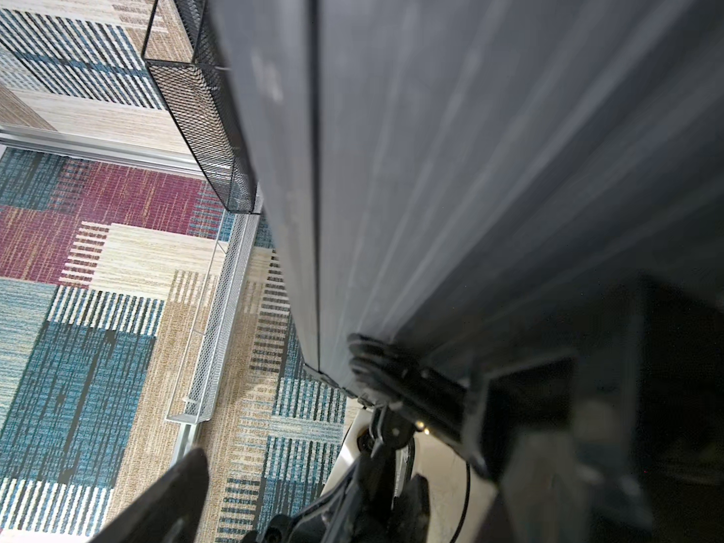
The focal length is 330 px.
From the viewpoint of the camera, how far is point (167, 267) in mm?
717

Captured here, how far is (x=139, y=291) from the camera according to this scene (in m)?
0.695

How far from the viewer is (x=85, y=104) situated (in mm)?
641

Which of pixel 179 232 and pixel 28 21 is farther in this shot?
pixel 179 232

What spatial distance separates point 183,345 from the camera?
675 mm

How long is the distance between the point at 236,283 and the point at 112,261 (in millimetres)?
273

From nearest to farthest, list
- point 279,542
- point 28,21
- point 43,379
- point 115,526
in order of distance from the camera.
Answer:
point 115,526
point 279,542
point 28,21
point 43,379

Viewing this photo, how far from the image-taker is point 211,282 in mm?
718

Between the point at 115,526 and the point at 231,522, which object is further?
the point at 231,522

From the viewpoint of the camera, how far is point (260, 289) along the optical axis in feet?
2.385

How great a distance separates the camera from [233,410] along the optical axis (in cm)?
65.3

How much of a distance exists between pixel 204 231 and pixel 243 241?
4.08 inches

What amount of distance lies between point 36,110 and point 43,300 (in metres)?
0.355

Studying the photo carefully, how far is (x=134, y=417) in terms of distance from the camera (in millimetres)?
628

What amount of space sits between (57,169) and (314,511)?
0.954 m

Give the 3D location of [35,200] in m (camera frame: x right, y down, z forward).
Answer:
(-0.710, -0.144, 0.726)

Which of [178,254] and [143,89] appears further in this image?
[178,254]

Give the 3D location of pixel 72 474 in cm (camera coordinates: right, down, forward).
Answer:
(-51.9, 33.9, 59.0)

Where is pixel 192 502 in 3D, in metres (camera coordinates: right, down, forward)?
(-0.044, 0.056, 0.085)

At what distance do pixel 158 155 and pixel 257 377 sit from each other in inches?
20.46

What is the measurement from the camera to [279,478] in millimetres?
630

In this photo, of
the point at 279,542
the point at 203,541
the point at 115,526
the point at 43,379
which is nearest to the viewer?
the point at 115,526

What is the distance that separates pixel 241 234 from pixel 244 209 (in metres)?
0.095
